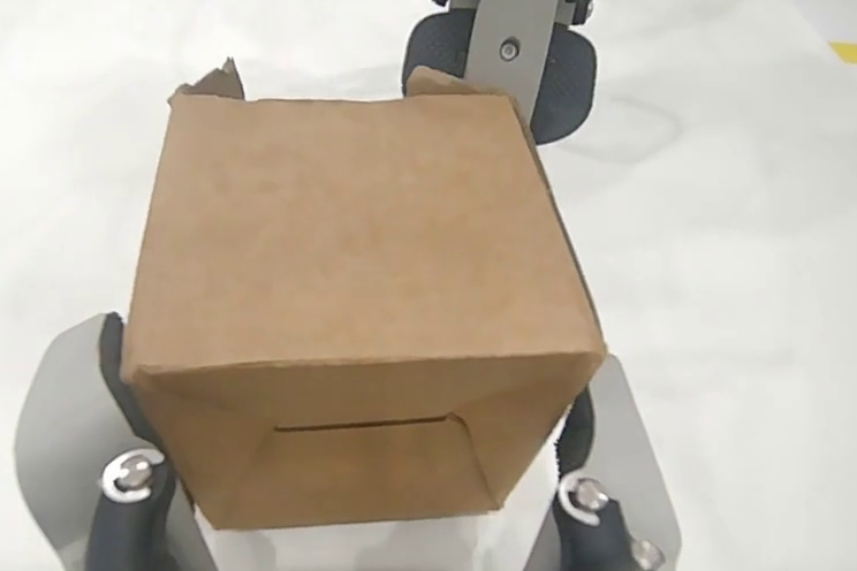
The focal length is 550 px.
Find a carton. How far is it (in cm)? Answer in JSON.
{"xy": [359, 244], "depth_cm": 10.3}
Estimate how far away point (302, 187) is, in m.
0.112
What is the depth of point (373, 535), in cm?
15.6
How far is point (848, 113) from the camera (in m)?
0.281
